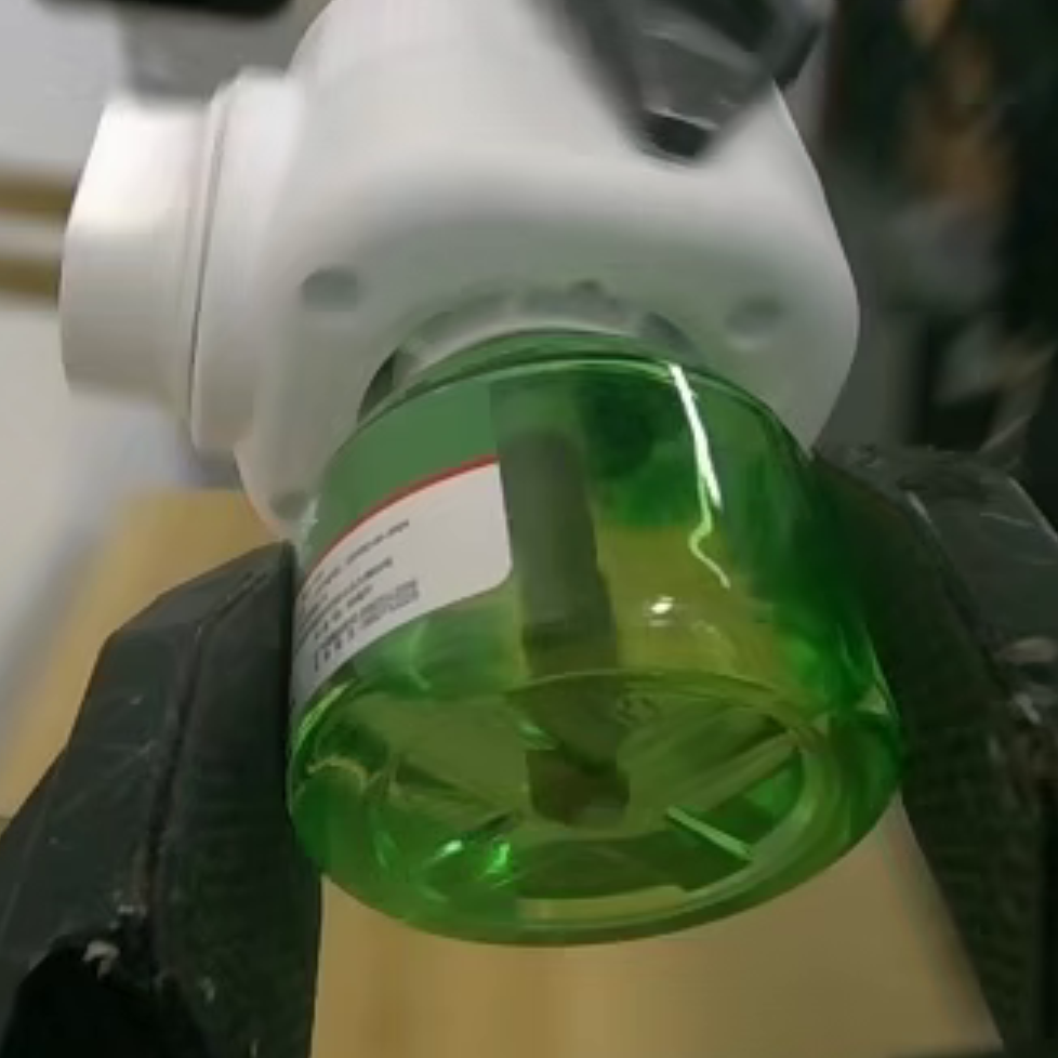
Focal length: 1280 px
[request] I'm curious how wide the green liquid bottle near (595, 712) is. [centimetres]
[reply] Just about 3.8cm.
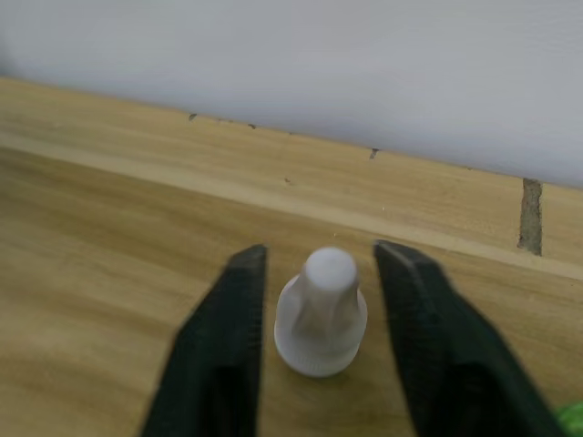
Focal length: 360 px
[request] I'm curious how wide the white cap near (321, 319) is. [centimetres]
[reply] Just about 2.5cm.
